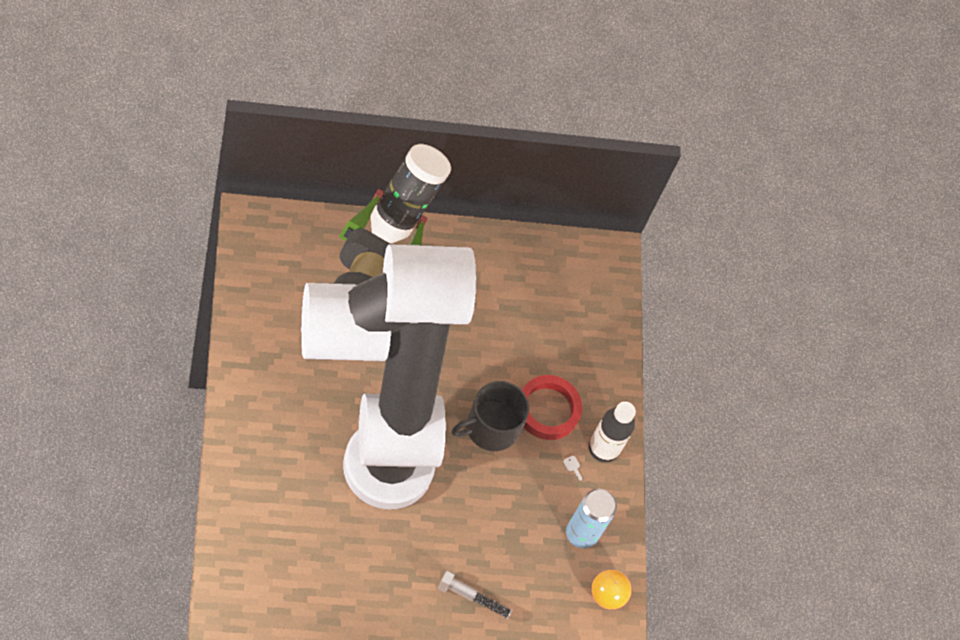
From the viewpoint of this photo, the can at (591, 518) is 3.4 m away.
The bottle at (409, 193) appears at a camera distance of 3.4 m.
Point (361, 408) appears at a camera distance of 3.4 m.
